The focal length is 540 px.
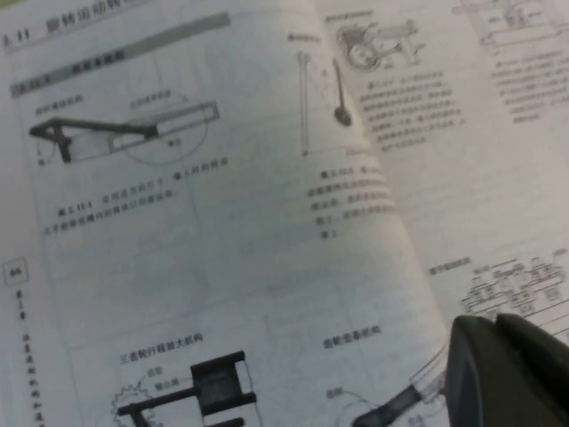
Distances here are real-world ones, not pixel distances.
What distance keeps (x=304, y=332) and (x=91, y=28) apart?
0.555 ft

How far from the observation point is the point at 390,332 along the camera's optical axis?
20.0 cm

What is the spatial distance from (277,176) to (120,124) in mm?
72

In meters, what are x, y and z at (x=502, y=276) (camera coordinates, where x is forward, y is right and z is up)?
(0.233, 0.095, -0.024)

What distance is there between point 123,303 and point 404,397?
10.9 cm

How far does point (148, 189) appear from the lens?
0.719 ft

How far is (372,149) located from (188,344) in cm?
11.5

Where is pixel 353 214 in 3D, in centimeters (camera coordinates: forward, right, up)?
(21.0, 2.8, 0.2)

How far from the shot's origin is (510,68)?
0.931 ft

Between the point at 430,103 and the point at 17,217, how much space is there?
19.3 centimetres

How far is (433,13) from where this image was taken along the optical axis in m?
0.284

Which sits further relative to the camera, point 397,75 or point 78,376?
point 397,75

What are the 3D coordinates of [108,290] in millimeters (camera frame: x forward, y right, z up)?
(206, -66, -27)

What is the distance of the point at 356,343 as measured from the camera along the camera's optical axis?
0.197 meters

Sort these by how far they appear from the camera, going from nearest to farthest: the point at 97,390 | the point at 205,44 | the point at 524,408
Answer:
the point at 524,408
the point at 97,390
the point at 205,44

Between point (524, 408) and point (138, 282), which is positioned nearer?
point (524, 408)

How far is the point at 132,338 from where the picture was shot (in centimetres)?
19.9

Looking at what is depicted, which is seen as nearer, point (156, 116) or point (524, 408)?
point (524, 408)

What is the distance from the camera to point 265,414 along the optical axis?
0.190 metres

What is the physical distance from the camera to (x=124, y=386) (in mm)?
193

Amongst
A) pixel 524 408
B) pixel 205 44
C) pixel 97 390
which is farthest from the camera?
pixel 205 44

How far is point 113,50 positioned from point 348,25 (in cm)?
11.3

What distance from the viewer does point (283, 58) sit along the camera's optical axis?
233 millimetres
